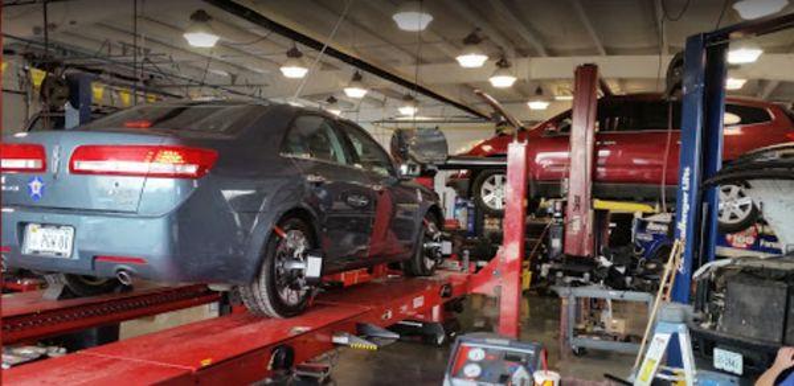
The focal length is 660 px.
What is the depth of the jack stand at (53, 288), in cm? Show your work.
Endpoints: (53, 273), (53, 300)
True size ≈ 13.7 cm
Size in pixels = 300 - 273 = 27 px
Depth = focal length * true size / size in pixels = 660 * 13.7 / 27 = 334.9 cm
